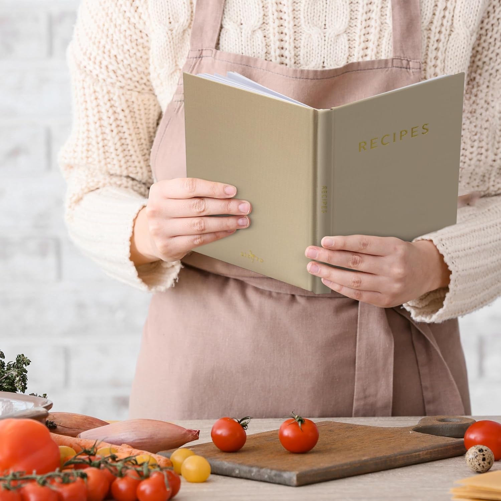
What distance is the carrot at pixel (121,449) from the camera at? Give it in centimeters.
101.0 centimeters
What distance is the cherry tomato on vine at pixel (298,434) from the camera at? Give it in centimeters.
103.8 centimeters
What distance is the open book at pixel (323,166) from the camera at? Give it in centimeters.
111.8 centimeters
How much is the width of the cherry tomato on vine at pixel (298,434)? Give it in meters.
0.038 meters
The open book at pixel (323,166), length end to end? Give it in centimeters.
28.7 centimeters
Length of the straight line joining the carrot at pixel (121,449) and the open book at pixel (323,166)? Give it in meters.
0.348 meters
